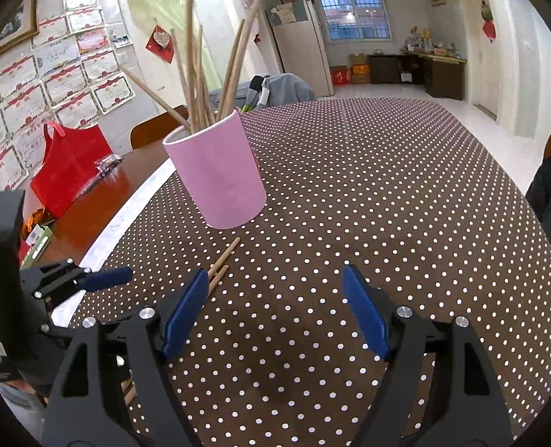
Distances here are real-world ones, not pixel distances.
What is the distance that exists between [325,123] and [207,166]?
29.2cm

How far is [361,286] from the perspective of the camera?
94 millimetres

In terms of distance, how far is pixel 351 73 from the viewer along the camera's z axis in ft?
11.054

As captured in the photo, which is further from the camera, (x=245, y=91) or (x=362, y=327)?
(x=245, y=91)

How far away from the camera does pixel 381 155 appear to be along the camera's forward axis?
272 millimetres

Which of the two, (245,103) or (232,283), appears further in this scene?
(245,103)

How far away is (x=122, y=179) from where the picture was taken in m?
0.515

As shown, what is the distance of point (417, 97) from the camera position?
95.25 inches

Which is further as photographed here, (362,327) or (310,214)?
(310,214)

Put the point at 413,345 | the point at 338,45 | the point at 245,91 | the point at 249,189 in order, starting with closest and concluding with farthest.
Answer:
the point at 413,345, the point at 249,189, the point at 245,91, the point at 338,45

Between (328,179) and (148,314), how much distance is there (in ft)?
0.789

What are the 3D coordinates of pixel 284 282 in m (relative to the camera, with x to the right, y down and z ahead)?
(0.007, 0.049, 0.178)

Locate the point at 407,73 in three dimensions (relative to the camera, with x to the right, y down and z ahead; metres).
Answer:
(2.516, -2.805, 2.863)

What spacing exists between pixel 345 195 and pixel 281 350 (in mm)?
173

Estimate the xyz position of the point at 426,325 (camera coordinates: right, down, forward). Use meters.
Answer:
(0.057, 0.040, 0.063)

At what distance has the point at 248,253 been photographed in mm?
212

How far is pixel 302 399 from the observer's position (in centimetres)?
10.8

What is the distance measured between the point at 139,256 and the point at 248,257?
15.9cm

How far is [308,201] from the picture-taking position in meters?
0.244

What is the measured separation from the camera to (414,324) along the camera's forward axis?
65 millimetres

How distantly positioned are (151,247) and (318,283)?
8.41 inches

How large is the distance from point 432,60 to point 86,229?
3947 mm

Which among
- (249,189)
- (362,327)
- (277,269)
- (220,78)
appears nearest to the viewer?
(362,327)
